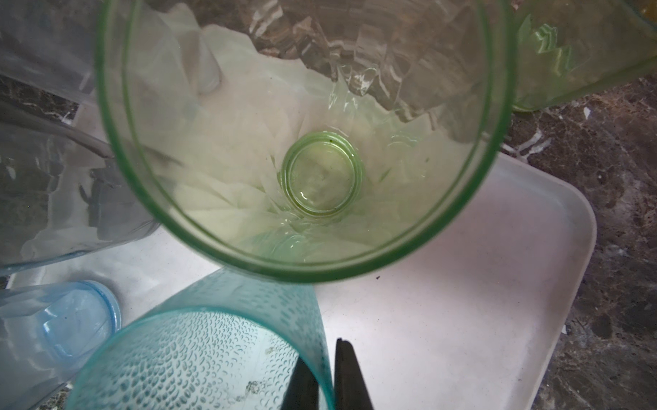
how far away is the tray seen at [449, 310] from the camera in this shot
Answer: 18.3 centimetres.
how far is it the tray seen at [449, 310] to the point at [320, 213]
Answer: 11.9 centimetres.
distance from the point at [71, 188] to the point at [472, 261]?
Answer: 24.3 centimetres.
